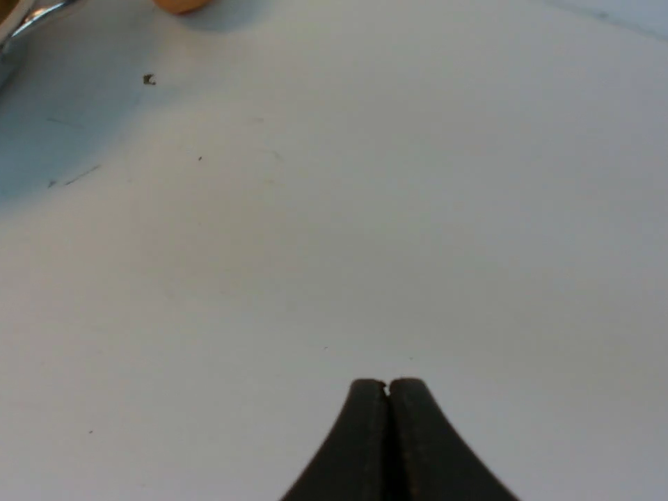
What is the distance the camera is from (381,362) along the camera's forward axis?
0.37 metres

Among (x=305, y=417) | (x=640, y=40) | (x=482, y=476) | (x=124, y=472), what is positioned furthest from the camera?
(x=640, y=40)

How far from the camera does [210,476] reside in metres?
0.32

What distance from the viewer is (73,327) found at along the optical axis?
0.35 metres

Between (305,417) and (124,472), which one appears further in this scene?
(305,417)

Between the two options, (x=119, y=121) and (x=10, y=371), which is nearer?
(x=10, y=371)

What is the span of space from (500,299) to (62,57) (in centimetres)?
32.9

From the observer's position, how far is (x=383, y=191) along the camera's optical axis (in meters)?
0.42

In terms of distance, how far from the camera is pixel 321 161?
42.8 centimetres

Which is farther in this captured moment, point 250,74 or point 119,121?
point 250,74

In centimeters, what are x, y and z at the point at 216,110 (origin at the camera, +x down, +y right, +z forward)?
(-9.5, -7.9, 43.3)

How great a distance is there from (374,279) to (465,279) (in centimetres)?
6.1

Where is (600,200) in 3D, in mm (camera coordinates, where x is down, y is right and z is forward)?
(-36, 195, 454)

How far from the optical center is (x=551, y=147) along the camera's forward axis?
47.1cm

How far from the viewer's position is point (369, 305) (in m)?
0.38

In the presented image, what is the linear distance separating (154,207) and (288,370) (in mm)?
130

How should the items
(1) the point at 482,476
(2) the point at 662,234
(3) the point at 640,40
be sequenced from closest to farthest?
(1) the point at 482,476 < (2) the point at 662,234 < (3) the point at 640,40

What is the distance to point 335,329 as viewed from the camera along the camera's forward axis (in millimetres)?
371

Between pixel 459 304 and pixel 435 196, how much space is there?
81mm

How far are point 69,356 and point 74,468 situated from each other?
5.8cm

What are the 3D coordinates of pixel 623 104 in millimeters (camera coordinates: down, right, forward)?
(-119, 236, 507)

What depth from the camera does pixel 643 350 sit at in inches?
15.76
